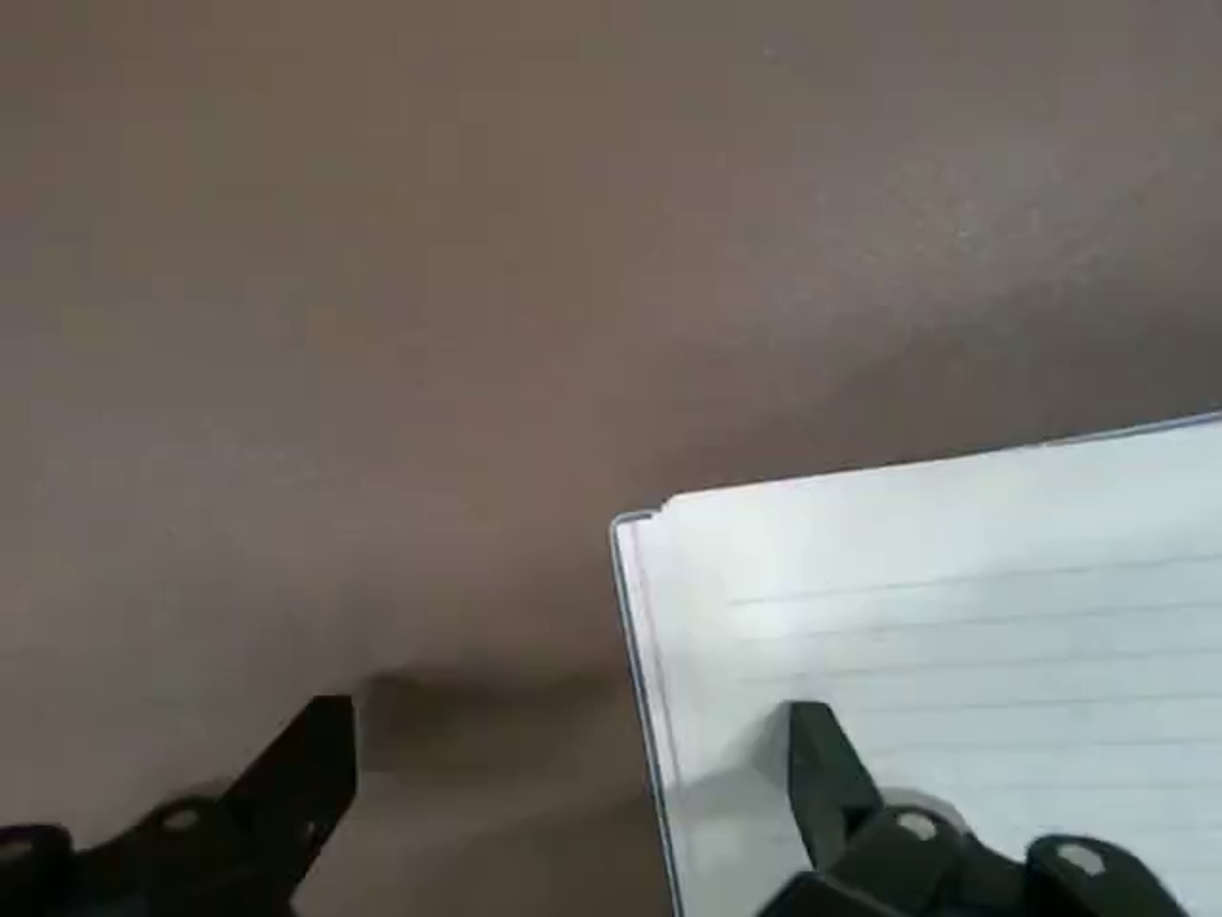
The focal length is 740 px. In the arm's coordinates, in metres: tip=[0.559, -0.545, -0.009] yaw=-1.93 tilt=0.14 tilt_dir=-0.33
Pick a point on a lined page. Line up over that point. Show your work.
Lined page: pixel (955, 612)
Going straight down, the gripper lands at: (575, 709)
Offset right in the image ≈ 0.074 m
Offset up in the image ≈ 0.022 m
Image right, in the arm's axes = (cos(yaw), sin(yaw)) = (cos(-1.93), sin(-1.93)) = (-0.352, -0.936)
Image up, in the arm's axes = (-sin(yaw), cos(yaw)) = (0.936, -0.352)
Move = offset right · image right + offset up · image up = 0.074 · (-0.352, -0.936) + 0.022 · (0.936, -0.352) = (-0.005, -0.077) m
New position = tip + move = (0.559, -0.545) + (-0.005, -0.077) = (0.554, -0.622) m
Distance to move = √((-0.005)² + (-0.077)²) = 0.077 m
Lined up already (within 0.02 m)? 0.077 ≥ 0.02, so no
